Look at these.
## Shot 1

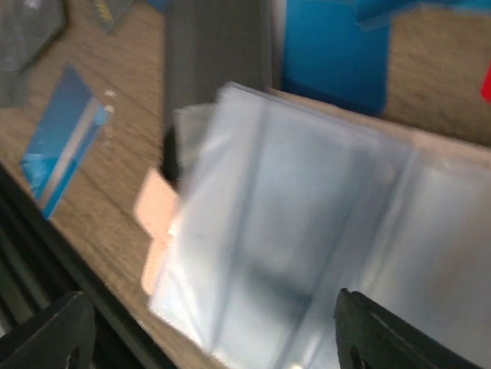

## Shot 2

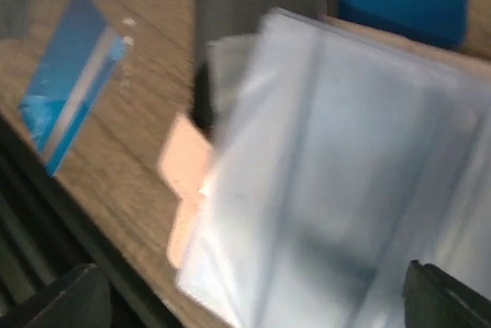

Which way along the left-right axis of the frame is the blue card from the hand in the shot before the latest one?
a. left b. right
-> a
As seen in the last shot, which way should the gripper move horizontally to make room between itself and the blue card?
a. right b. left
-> a
